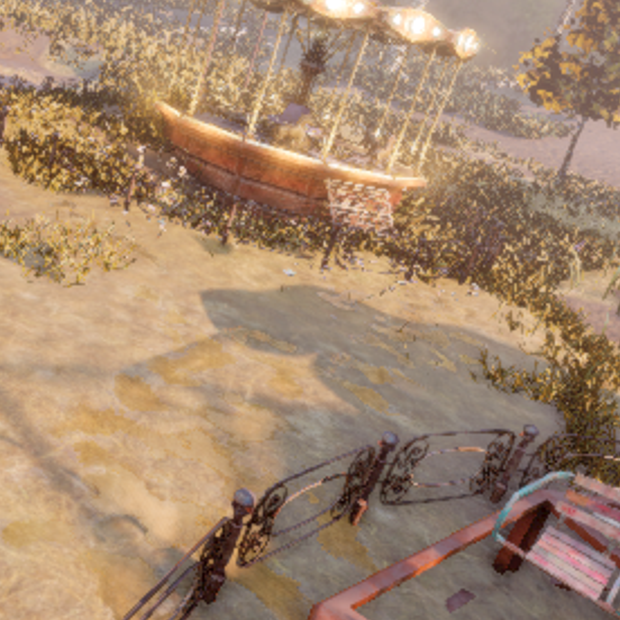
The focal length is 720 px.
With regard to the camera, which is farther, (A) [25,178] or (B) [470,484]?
(A) [25,178]

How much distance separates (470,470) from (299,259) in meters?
6.62

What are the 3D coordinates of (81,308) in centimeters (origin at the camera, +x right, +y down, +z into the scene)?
(-297, -1, 890)

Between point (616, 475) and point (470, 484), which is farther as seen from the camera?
point (616, 475)

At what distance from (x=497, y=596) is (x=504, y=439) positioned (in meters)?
3.27

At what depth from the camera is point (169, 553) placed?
5584 millimetres

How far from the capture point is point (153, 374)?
8.09m

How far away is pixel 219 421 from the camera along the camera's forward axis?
771cm

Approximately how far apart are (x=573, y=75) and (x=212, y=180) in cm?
1801

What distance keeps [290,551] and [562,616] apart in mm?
2629

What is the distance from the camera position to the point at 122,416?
7.14 m

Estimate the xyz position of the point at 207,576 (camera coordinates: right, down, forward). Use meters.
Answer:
(-0.74, 1.87, 5.01)

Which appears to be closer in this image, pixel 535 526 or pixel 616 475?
pixel 535 526

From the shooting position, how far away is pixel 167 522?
5923mm

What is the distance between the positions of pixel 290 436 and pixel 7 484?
10.9 feet

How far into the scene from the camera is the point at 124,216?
13.1 m

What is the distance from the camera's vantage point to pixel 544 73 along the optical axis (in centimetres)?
3115

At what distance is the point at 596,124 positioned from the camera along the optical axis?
4973 cm

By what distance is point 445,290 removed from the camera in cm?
1591

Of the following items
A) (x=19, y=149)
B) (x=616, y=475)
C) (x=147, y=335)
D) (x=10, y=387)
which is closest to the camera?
(x=10, y=387)

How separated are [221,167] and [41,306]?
10.4m

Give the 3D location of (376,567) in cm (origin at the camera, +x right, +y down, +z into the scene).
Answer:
(50, 222, 647)

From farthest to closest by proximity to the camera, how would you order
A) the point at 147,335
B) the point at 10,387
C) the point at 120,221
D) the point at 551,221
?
the point at 551,221
the point at 120,221
the point at 147,335
the point at 10,387
